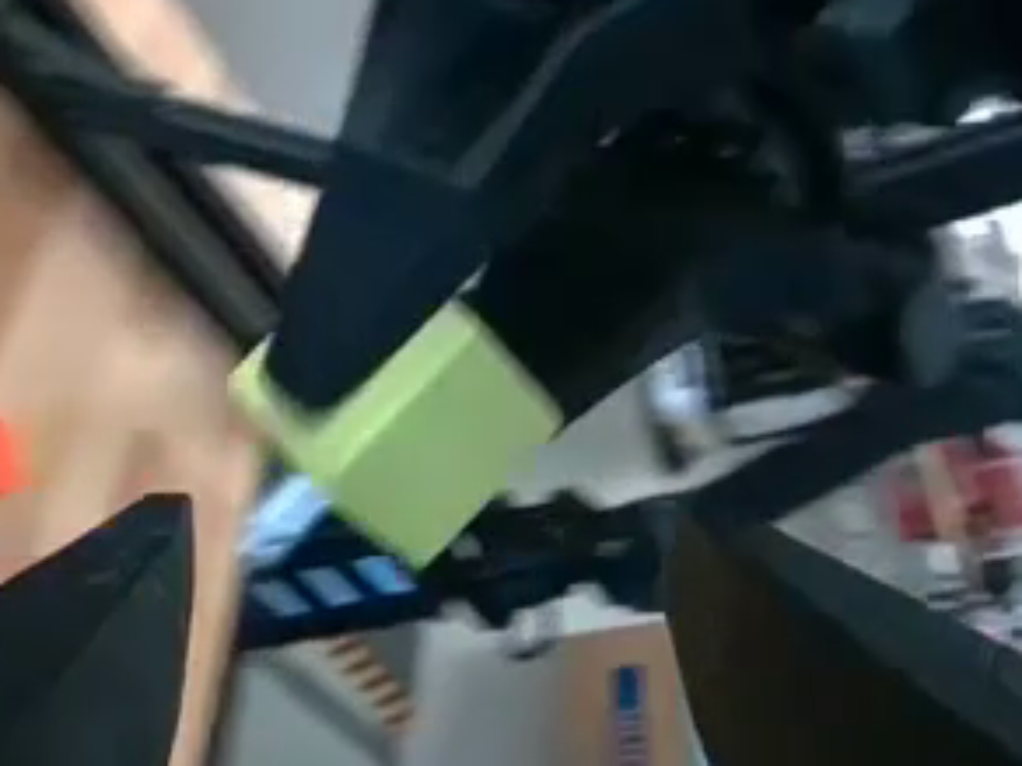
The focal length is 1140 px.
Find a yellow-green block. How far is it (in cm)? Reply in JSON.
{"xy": [414, 452], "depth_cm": 17.4}
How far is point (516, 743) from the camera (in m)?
2.869
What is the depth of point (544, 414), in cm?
18.5
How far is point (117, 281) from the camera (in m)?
0.568
